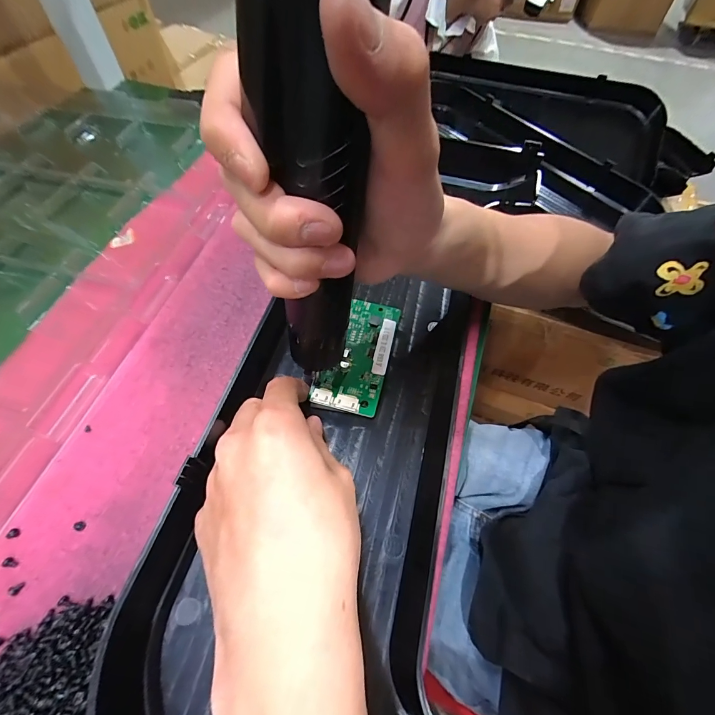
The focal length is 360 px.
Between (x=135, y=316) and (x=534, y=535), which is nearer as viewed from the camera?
(x=135, y=316)

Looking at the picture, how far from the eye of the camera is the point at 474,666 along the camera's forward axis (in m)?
0.33

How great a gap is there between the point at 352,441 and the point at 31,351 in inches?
10.07

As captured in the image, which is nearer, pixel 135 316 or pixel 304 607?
pixel 304 607

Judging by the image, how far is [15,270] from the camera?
12.30 inches

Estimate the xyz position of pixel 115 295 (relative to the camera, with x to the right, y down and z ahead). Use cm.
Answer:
(-20.3, -5.2, 30.1)

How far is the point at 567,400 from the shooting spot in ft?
2.50

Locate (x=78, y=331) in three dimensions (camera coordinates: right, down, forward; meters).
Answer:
(-0.219, -0.020, 0.281)

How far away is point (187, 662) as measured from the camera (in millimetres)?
181

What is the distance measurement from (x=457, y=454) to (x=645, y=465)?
0.16 meters

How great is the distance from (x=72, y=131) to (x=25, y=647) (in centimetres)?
50.2

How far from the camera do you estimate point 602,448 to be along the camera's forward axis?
1.104 ft

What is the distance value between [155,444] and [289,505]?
0.469 feet

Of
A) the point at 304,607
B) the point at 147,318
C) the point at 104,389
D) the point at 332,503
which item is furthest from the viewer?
the point at 147,318

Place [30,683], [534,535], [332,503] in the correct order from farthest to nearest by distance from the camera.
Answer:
[534,535] > [30,683] > [332,503]

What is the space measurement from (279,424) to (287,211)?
92mm

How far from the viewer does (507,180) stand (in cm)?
37.1

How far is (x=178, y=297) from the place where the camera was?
0.30 meters

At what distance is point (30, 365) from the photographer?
0.27 metres

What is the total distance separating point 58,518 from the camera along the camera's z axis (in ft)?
0.70

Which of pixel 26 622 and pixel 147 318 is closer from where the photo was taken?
pixel 26 622

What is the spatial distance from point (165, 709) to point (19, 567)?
114 millimetres

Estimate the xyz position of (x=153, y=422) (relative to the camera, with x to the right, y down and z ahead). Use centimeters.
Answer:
(-14.0, 4.4, 24.6)
